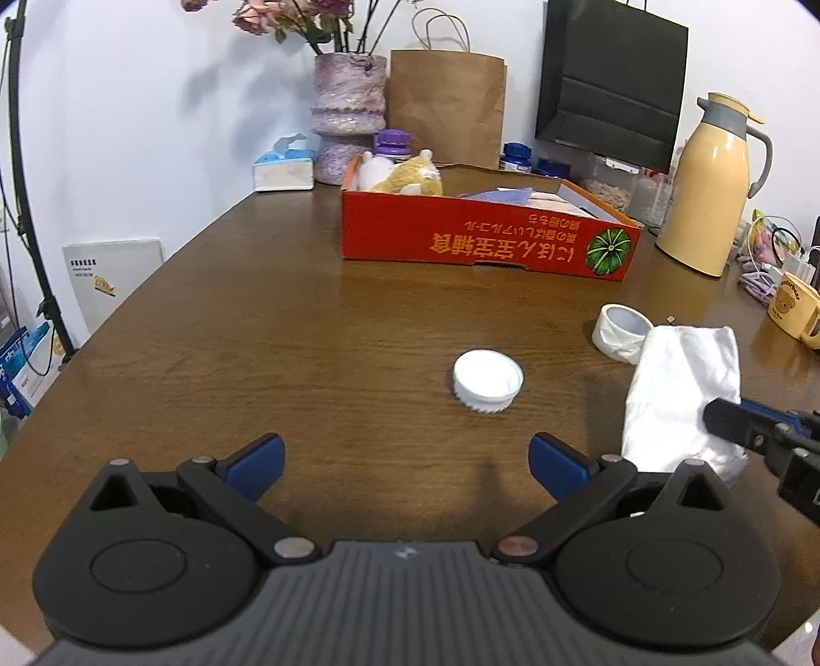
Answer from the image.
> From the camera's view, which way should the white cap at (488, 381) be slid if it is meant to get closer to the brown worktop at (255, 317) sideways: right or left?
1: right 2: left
2
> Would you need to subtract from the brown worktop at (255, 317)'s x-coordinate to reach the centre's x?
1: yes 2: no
2
